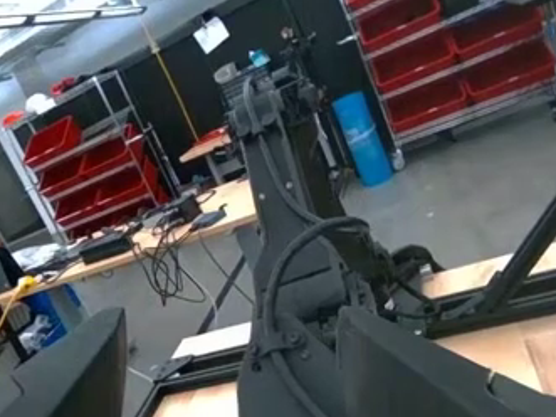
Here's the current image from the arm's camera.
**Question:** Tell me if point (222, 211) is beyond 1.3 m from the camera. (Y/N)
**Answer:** Y.

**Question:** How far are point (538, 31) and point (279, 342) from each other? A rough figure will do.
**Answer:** ~4.8 m.

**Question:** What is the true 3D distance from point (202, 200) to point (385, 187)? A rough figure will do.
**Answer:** ~2.2 m.

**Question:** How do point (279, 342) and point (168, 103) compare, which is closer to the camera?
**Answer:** Point (279, 342).

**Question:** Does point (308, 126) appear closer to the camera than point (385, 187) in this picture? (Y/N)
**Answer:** Y.

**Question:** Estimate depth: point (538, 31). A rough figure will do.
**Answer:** ~4.5 m.

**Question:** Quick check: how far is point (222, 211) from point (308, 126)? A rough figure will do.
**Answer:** ~1.8 m.

